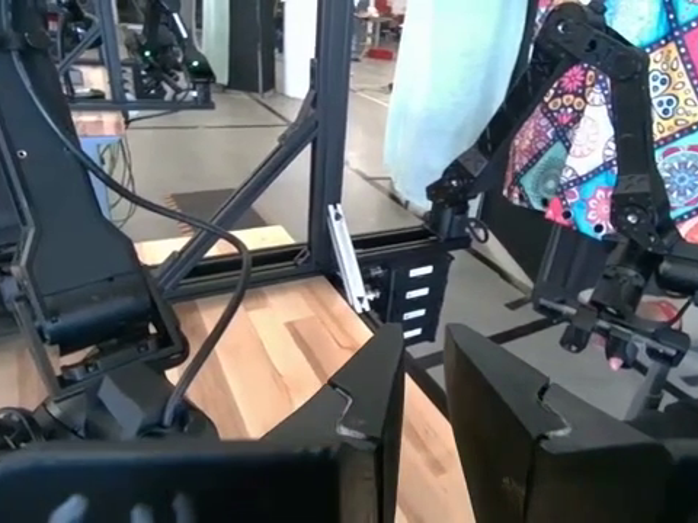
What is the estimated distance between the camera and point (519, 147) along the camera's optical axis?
235.3 cm

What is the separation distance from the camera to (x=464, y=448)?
0.087 meters

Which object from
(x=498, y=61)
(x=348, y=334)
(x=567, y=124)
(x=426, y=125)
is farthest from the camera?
(x=426, y=125)

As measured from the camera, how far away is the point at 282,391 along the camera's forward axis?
1.634 feet

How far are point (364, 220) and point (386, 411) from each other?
2.905 meters

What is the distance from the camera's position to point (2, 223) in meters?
0.495

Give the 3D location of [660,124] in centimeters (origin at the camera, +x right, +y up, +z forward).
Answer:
(117.5, 51.9, 167.3)

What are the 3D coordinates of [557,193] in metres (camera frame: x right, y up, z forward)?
(0.961, 0.311, 2.094)

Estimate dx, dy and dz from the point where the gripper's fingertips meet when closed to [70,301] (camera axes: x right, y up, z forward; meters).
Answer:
(-0.176, -0.003, 0.171)

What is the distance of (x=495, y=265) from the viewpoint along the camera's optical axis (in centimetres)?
263.3

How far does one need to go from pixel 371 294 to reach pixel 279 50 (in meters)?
5.362

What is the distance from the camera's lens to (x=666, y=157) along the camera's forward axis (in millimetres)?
1679

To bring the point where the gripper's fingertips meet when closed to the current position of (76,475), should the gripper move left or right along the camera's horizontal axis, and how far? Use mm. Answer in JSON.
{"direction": "left", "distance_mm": 40}

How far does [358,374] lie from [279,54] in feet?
19.576

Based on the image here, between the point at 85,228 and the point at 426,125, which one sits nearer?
the point at 85,228

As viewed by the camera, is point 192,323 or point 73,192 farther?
point 192,323

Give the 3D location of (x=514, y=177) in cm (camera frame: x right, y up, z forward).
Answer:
(87.1, 44.0, 242.0)

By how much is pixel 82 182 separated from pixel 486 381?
0.290 m

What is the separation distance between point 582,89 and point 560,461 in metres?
2.209

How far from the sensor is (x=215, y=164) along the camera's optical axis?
3.512 metres

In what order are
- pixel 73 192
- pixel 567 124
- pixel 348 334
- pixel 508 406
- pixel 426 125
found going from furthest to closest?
pixel 426 125, pixel 567 124, pixel 348 334, pixel 73 192, pixel 508 406

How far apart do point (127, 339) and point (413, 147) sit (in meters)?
2.750

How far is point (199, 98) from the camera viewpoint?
1716 mm

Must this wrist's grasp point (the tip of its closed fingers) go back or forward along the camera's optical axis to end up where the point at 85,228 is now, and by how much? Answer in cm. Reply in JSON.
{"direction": "forward", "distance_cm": 18.1}

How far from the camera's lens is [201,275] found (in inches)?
25.93

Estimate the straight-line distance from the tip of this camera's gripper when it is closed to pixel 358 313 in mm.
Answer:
525

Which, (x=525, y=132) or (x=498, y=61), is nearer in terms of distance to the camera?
(x=525, y=132)
